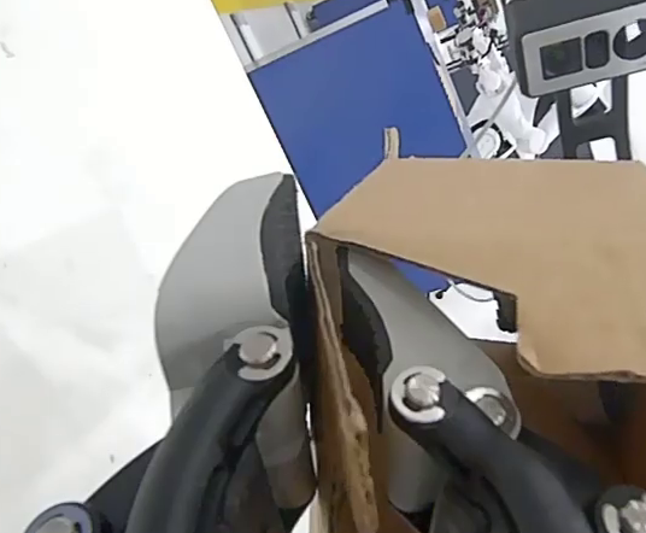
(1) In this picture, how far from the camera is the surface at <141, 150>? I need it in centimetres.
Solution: 41.9cm.
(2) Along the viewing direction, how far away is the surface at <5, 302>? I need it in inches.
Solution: 11.4in.
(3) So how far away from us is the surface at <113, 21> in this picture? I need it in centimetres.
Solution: 43.2cm.
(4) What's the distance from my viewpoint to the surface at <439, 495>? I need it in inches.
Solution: 3.3in.
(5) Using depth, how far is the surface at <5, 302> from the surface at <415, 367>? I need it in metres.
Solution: 0.261m.
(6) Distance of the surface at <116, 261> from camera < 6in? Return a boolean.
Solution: False
